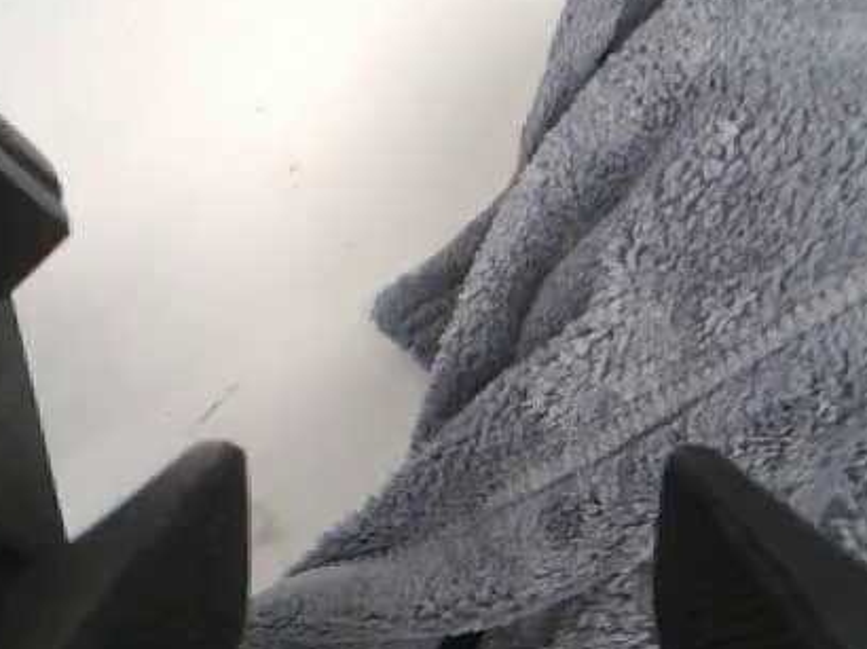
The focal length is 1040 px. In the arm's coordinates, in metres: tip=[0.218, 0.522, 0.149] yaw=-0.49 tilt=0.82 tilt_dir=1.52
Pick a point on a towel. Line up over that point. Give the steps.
Towel: pixel (802, 237)
Where the gripper would land: (607, 611)
Gap right in the image ≈ 0.040 m
Gap up in the image ≈ 0.059 m
Image right, in the arm's axes = (cos(yaw), sin(yaw)) = (cos(-0.49), sin(-0.49)) = (0.882, -0.471)
Image up, in the arm's axes = (-sin(yaw), cos(yaw)) = (0.471, 0.882)
Move = gap right × image right + gap up × image up = 0.040 × (0.882, -0.471) + 0.059 × (0.471, 0.882) = (0.063, 0.033) m
Target = tip + move = (0.218, 0.522) + (0.063, 0.033) = (0.281, 0.555) m
Distance to move = √(0.063² + 0.033²) = 0.071 m
Already lined up (within 0.02 m)? 0.071 ≥ 0.02, so no
